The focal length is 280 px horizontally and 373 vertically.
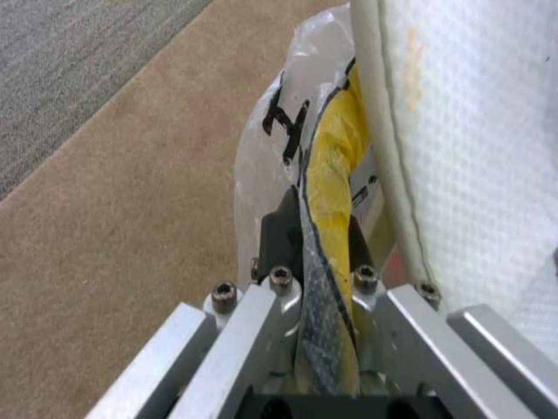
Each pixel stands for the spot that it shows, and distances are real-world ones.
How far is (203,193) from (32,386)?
0.922 ft

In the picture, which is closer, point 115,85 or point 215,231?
point 215,231

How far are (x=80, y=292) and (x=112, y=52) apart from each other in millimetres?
381

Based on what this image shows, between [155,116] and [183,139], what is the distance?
6.5 cm

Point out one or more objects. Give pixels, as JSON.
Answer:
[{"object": "slipper", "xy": [465, 140]}]

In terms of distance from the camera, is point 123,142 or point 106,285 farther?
point 123,142

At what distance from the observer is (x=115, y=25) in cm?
59.5

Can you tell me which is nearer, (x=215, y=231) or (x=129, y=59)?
(x=215, y=231)

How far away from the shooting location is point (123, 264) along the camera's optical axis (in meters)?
0.40

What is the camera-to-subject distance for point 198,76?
582 mm

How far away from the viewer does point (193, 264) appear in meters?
0.42

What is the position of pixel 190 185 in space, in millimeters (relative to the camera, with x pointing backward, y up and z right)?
(-472, 32, -148)

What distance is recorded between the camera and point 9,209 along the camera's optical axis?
0.39 m

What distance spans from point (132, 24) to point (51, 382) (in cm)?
54.1

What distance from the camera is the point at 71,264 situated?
0.38m

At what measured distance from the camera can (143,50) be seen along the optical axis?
0.58m

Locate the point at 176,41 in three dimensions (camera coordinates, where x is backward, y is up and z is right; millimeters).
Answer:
(-610, 278, -225)

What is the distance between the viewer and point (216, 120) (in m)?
0.54
